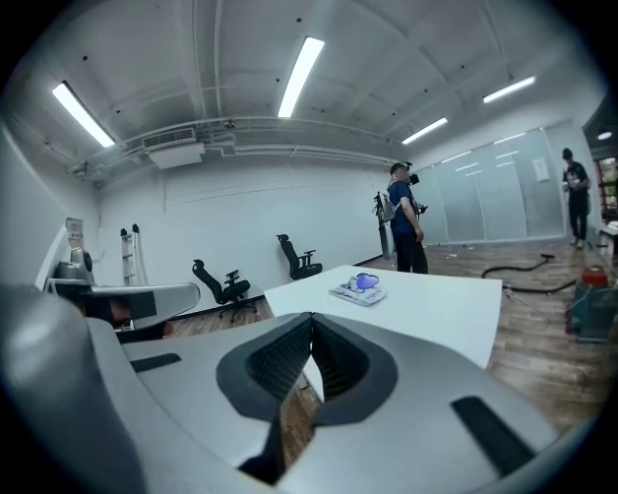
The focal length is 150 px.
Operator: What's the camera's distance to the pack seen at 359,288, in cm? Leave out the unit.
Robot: 52.1
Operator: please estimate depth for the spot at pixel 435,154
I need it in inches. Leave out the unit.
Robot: 113.5
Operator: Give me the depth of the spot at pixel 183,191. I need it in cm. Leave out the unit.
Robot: 220.0
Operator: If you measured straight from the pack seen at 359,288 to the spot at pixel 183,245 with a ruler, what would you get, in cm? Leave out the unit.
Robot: 294.6
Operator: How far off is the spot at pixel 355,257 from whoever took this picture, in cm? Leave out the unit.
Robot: 346.4
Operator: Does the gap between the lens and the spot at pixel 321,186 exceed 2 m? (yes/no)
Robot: yes
